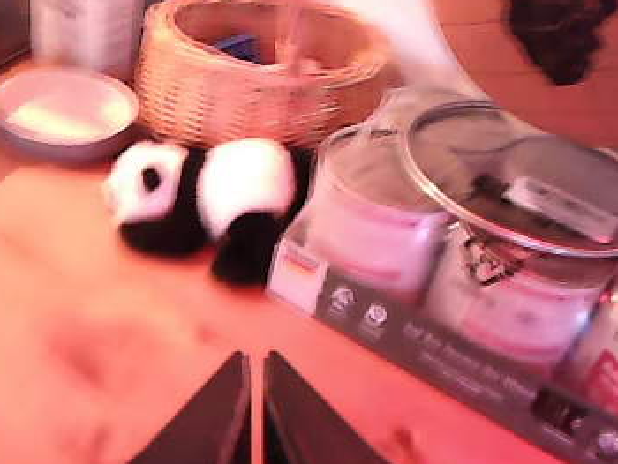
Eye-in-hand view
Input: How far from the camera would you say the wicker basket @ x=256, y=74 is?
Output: 62.6 centimetres.
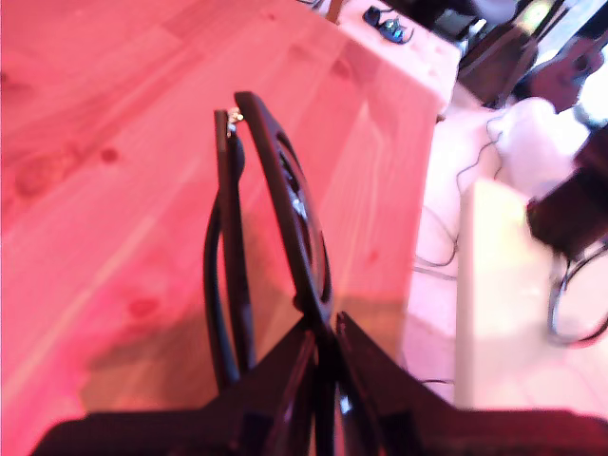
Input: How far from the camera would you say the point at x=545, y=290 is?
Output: 36.8 centimetres.
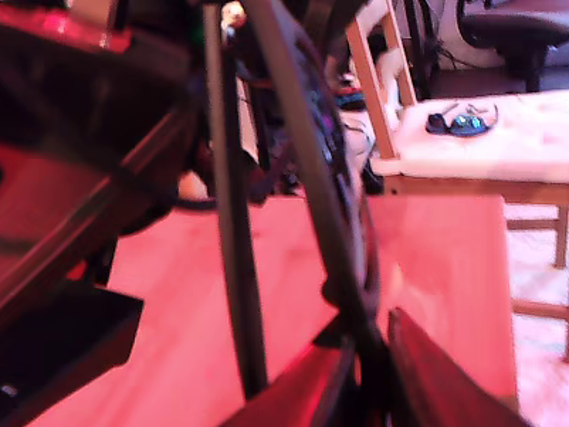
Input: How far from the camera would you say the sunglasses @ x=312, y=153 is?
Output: 10.2 centimetres.
